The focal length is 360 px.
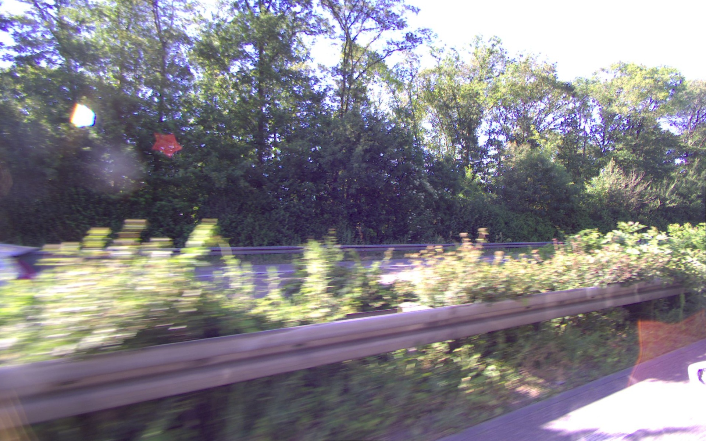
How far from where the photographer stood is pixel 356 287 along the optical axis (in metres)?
4.17

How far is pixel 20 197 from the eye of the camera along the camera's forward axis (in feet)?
46.2

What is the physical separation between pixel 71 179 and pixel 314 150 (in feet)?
38.6

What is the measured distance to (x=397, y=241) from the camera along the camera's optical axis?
2048 centimetres

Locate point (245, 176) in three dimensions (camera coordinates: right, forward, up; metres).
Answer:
(-6.36, 20.90, 2.58)

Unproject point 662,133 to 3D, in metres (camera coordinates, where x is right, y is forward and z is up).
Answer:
(44.05, 51.95, 12.43)

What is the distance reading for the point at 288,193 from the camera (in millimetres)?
20341

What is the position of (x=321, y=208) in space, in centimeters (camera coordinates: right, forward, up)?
(-198, 2100, 80)

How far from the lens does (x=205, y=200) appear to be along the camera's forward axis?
17.9 meters

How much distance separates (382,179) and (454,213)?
21.3ft

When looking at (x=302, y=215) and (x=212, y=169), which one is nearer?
(x=212, y=169)

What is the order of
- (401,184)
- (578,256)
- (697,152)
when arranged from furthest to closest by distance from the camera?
(697,152)
(401,184)
(578,256)

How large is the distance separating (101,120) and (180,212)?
5521mm

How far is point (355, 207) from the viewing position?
21.8 m

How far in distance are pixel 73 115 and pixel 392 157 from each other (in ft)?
51.5

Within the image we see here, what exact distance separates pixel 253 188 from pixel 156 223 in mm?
4689

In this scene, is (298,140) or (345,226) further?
(345,226)

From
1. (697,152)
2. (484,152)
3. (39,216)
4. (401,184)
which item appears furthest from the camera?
(697,152)

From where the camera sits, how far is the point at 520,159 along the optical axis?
107ft

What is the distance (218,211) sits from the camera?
59.5ft

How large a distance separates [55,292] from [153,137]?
544 inches

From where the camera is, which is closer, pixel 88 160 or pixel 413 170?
pixel 88 160

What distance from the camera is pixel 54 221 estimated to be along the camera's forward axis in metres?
14.5
